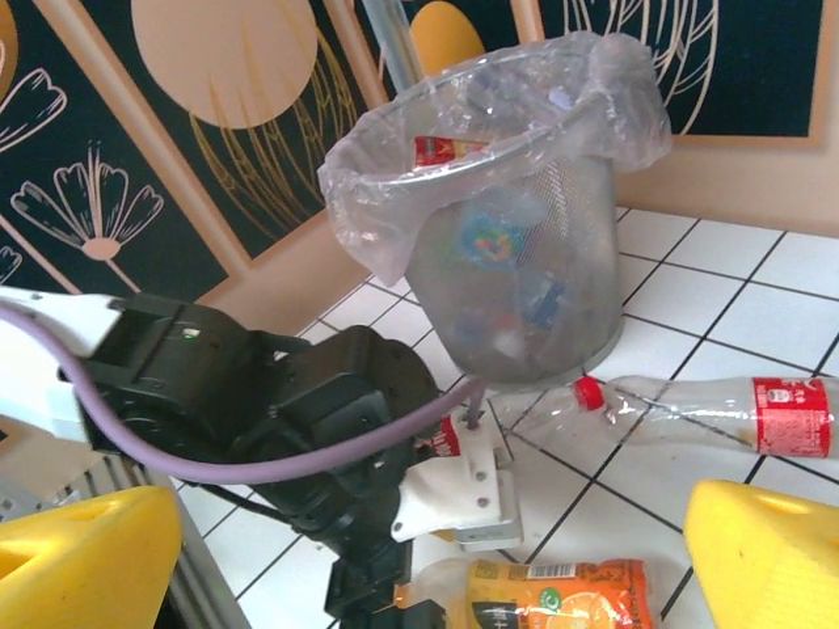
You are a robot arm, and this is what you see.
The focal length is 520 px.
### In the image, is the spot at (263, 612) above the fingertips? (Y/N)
N

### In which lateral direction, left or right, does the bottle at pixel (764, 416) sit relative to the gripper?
right

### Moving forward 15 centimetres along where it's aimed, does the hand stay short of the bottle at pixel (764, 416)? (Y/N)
Y

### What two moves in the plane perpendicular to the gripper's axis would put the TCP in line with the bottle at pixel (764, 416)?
right: 26.0 centimetres / down: 16.7 centimetres

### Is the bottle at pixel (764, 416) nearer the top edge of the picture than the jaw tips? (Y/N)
Y

